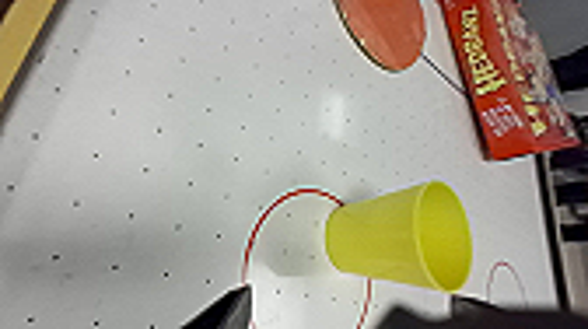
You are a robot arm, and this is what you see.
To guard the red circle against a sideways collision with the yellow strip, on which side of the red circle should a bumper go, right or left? Left.
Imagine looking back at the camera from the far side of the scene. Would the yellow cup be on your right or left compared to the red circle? Left.
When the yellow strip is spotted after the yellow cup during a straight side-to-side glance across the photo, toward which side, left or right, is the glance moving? Left.
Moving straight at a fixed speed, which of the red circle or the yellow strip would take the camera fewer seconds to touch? The yellow strip.
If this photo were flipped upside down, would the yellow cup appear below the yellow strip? No.
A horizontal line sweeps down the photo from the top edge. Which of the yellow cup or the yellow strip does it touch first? The yellow strip.
